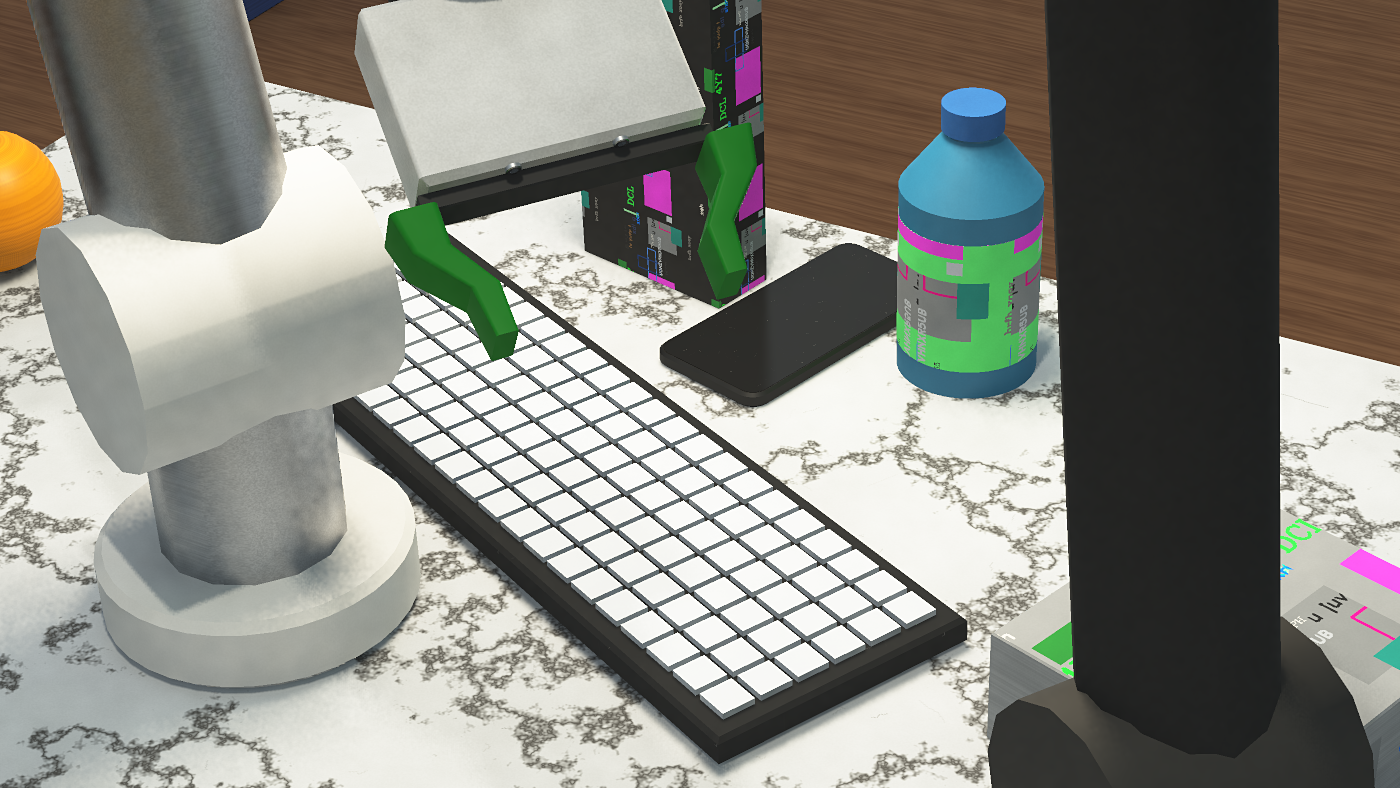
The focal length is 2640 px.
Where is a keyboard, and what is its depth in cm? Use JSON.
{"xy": [641, 526], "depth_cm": 116.7}
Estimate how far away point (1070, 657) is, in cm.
102.3
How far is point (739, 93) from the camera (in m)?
1.30
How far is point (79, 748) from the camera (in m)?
1.08
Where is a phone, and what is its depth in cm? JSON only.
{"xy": [790, 326], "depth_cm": 132.1}
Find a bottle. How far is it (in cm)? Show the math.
Pixel: (969, 255)
Endpoints: (967, 398), (972, 88)
Size in the image = √((972 − 967)² + (398 − 88)²) = 310 px
Real size ≈ 15.1 cm
Distance = focal length × real size / size in the image = 2640 × 15.1 / 310 = 128.6 cm
